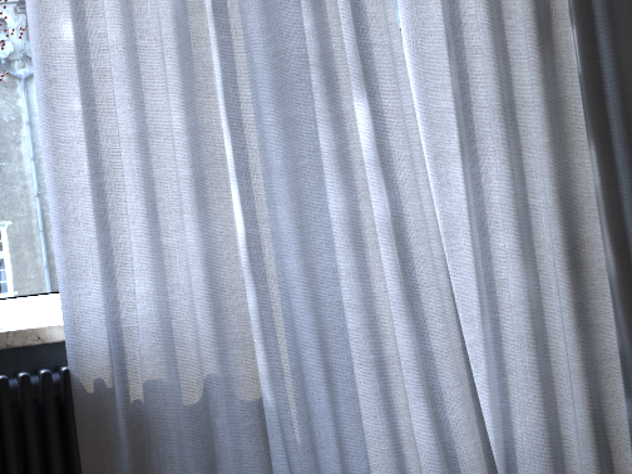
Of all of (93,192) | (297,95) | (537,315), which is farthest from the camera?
(537,315)

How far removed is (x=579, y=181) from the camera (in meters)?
2.78

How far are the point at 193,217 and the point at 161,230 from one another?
0.33 ft

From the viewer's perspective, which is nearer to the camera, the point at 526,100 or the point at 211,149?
the point at 211,149

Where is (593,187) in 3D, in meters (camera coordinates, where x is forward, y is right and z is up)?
(2.80, 0.68, 0.12)

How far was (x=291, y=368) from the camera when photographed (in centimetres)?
246

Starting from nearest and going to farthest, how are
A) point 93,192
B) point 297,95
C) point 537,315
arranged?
point 93,192, point 297,95, point 537,315

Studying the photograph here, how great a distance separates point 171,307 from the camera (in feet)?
7.83

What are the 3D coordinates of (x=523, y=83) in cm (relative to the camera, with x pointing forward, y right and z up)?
(275, 50, 37)

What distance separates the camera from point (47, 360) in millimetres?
2496

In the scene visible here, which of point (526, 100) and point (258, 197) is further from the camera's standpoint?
point (526, 100)

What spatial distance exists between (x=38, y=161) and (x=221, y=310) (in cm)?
67

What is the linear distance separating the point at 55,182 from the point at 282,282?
1.79ft

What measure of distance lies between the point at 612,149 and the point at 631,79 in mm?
206

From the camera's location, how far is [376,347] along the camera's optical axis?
2.53m

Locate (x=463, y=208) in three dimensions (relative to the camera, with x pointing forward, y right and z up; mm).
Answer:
(2706, 351, 67)

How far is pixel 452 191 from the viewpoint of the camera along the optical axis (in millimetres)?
2692

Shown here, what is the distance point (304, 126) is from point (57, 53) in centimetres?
57

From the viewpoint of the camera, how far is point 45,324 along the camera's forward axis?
8.83 ft

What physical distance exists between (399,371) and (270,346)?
1.00ft

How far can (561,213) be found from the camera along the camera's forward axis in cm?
280

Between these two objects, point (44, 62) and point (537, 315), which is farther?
point (537, 315)

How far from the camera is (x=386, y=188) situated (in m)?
2.57
